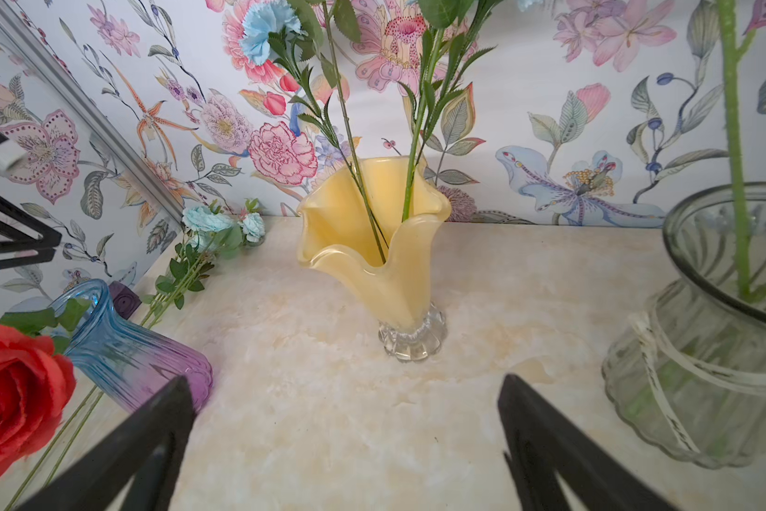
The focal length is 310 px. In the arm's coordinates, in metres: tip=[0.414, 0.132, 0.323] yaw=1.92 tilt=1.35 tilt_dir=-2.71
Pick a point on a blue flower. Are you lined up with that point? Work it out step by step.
Blue flower: pixel (272, 16)
Going straight down, the gripper lands: below the image
Offset right in the image: about -0.053 m
Offset up in the image: about 0.308 m
Image right, in the arm's axes = (cos(yaw), sin(yaw)) = (cos(1.92), sin(1.92)) = (-0.342, 0.940)
Image up, in the arm's axes = (-sin(yaw), cos(yaw)) = (-0.940, -0.342)
Move = offset right * image right + offset up * image up = -0.053 * (-0.342, 0.940) + 0.308 * (-0.940, -0.342) = (-0.271, -0.155) m
New position = tip + move = (0.414, 0.132) + (-0.271, -0.155) = (0.143, -0.023) m
Length of the move = sqrt((-0.271)^2 + (-0.155)^2) = 0.312 m
Lined up (within 0.02 m)? 0.312 >= 0.02, so no
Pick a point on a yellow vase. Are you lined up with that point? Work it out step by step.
Yellow vase: pixel (390, 300)
Going straight down, the gripper lands: below the image
Offset right in the image: about -0.011 m
Offset up in the image: about 0.146 m
Image right, in the arm's axes = (cos(yaw), sin(yaw)) = (cos(1.92), sin(1.92)) = (-0.342, 0.940)
Image up, in the arm's axes = (-sin(yaw), cos(yaw)) = (-0.940, -0.342)
Move = offset right * image right + offset up * image up = -0.011 * (-0.342, 0.940) + 0.146 * (-0.940, -0.342) = (-0.133, -0.060) m
New position = tip + move = (0.414, 0.132) + (-0.133, -0.060) = (0.281, 0.072) m
Length of the move = sqrt((-0.133)^2 + (-0.060)^2) = 0.146 m
Lined up (within 0.02 m)? 0.146 >= 0.02, so no
